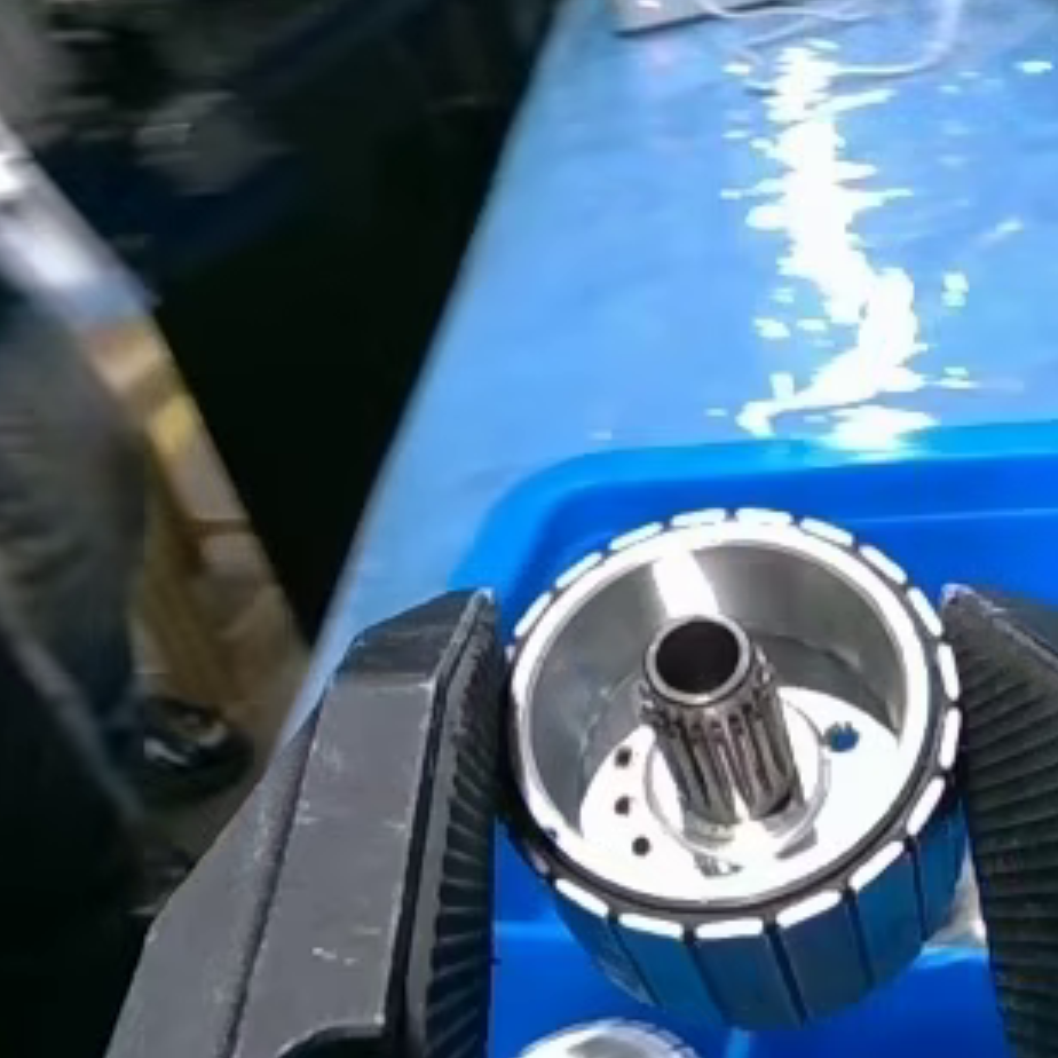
(1) Looking at the picture, what's the actual width of the metal rollers at (740, 778) in inches? Answer in JSON.
Solution: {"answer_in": 1}
